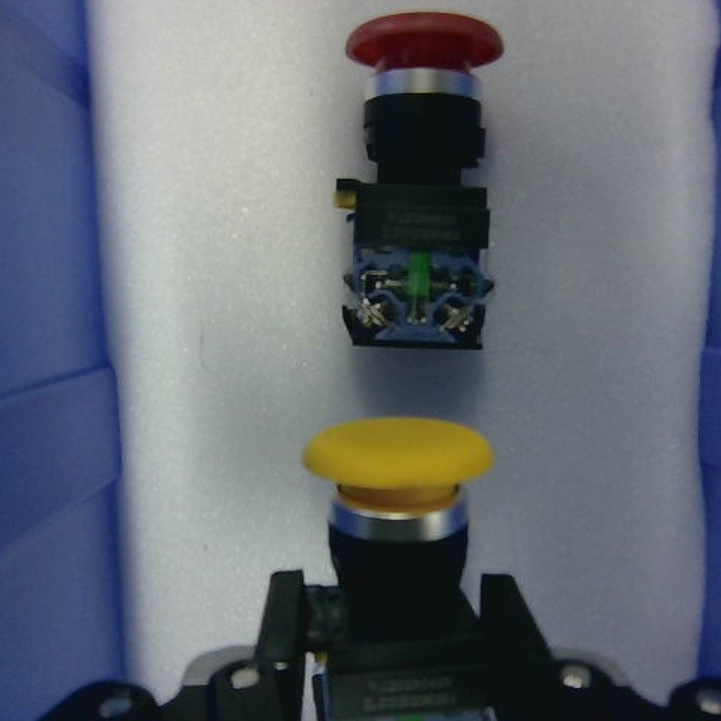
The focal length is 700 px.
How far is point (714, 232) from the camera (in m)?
0.195
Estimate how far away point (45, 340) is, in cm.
16.5
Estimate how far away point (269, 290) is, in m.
0.201
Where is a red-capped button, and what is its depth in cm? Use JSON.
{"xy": [445, 41], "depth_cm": 16.2}
